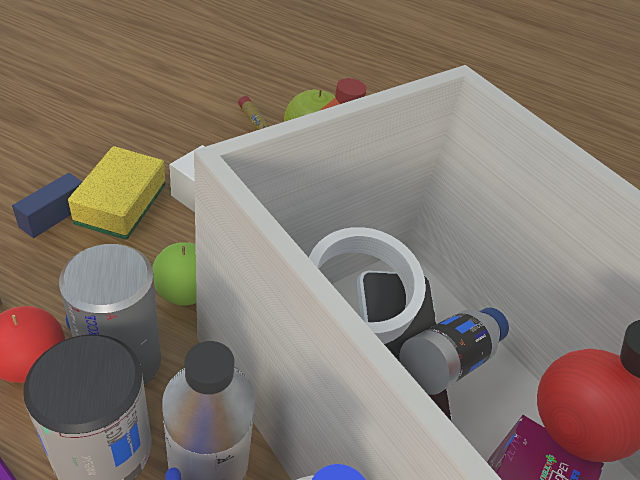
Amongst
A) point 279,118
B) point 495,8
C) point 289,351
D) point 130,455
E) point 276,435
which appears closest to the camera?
point 289,351

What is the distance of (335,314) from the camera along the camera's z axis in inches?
13.14

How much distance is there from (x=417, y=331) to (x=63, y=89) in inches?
22.46

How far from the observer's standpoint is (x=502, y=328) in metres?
0.51

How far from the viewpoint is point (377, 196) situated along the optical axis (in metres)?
0.57

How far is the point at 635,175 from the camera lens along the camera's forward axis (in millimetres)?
835

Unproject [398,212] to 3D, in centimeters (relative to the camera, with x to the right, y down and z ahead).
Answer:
(7.8, -2.7, 61.5)

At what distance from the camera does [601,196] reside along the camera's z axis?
459 millimetres

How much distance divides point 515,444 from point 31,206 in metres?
0.49

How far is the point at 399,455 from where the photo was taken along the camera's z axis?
1.077ft

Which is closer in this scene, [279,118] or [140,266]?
[140,266]

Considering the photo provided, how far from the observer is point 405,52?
0.98 metres

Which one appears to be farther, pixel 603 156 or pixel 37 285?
pixel 603 156

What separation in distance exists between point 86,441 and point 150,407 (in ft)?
0.40

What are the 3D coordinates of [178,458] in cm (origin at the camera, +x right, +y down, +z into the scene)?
(-9.6, 14.8, 41.9)

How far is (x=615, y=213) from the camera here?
454mm

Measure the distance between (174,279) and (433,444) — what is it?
1.060ft
